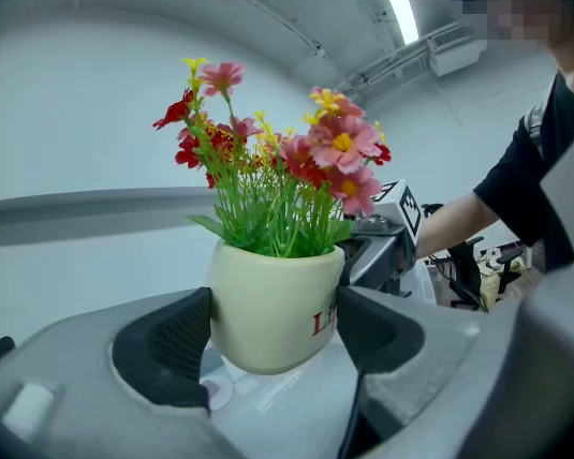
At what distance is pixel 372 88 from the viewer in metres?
2.10

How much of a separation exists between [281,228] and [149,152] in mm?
810

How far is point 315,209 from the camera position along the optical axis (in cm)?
8.3

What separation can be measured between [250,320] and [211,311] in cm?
2.9

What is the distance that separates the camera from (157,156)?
547 mm

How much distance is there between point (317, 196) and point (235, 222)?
0.05 meters

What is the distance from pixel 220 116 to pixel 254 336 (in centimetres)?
109.9

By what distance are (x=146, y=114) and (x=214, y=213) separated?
2.104ft

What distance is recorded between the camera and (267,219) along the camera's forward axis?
8.6cm

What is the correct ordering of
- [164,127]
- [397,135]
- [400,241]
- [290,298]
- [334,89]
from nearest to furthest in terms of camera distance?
[290,298] < [400,241] < [164,127] < [334,89] < [397,135]

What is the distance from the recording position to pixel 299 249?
0.09 meters

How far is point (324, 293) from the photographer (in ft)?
0.27

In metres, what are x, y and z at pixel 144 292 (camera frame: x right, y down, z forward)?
(-0.634, 0.305, 0.569)

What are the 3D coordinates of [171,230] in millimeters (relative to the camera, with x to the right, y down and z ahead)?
(-570, 15, 695)

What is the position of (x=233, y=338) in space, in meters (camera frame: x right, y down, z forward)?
(-0.028, 0.060, 0.078)

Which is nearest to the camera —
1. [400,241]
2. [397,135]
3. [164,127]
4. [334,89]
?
[400,241]

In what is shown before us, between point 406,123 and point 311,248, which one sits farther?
point 406,123

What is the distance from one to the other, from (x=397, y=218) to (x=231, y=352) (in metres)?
0.20

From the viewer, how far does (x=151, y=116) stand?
51.7cm

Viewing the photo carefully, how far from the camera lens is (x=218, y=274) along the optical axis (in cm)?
8.2

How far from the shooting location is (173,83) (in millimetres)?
578

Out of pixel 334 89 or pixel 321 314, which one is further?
pixel 334 89

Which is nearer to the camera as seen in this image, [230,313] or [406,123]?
[230,313]
